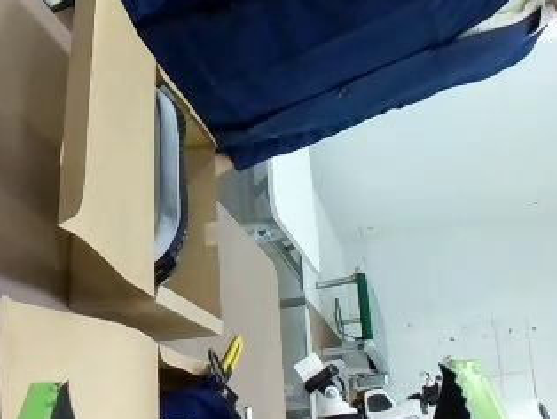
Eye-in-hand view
Check whether the distance from the camera to the spot at (x=417, y=233) exceeds 20 feet. Write 1 for yes and 0 for no.
0

How much distance separates the camera from the spot at (x=543, y=155)?
12.0 feet

How far does the spot at (x=52, y=183) lie from the point of view of this shot?
1.8 feet

